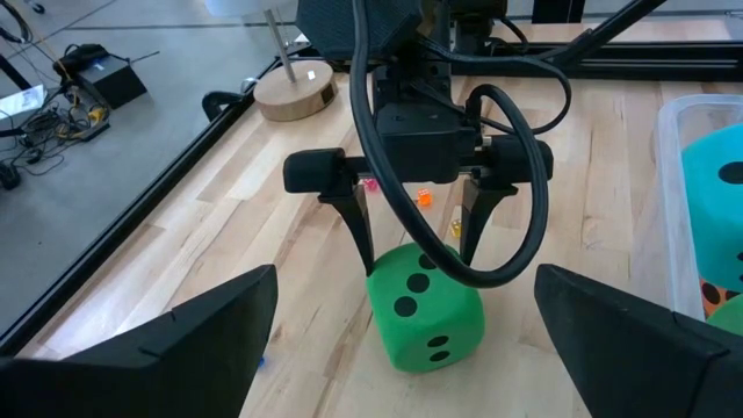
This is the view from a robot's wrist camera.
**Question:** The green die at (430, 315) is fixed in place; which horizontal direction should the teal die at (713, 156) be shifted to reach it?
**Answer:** left

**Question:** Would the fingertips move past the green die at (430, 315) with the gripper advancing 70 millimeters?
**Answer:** no

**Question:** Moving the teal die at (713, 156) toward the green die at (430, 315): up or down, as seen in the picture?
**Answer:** down

